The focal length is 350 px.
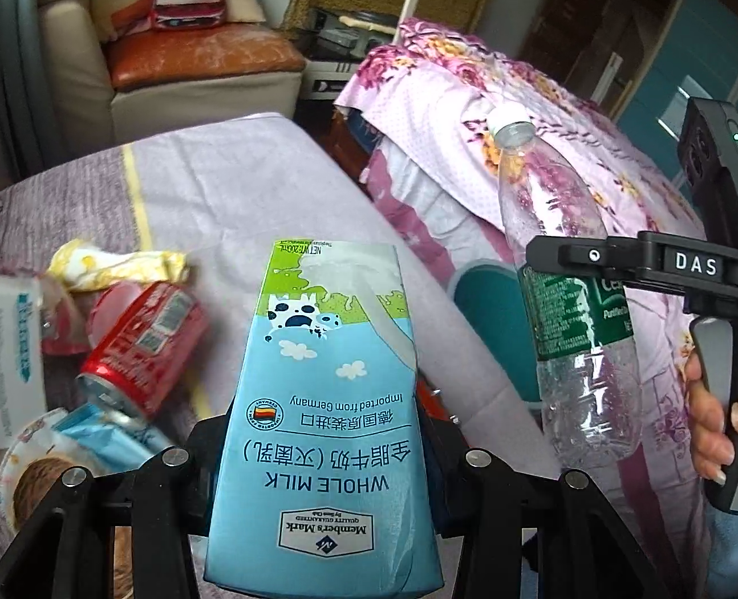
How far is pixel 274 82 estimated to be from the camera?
3.148 feet

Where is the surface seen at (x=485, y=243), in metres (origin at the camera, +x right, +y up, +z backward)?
(0.219, 0.104, -0.625)

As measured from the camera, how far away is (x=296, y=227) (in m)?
0.345

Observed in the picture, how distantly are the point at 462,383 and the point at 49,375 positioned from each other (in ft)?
1.152

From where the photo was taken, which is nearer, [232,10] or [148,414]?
[148,414]

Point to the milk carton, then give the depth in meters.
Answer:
[328,407], 0.081 meters

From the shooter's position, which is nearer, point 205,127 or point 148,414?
point 148,414

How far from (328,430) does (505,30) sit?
3132 millimetres

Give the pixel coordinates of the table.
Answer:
(231, 186)

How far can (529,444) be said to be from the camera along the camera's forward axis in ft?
0.950

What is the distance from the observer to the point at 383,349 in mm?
97

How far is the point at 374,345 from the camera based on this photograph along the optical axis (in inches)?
3.85

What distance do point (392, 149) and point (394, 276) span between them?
0.696 m

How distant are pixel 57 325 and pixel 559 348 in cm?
30.5

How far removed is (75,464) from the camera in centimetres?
13.7

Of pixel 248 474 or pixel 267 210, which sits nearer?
pixel 248 474

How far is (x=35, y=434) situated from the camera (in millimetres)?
135

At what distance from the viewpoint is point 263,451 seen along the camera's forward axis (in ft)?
0.230

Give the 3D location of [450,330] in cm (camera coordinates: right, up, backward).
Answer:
(8.0, -2.9, -33.3)
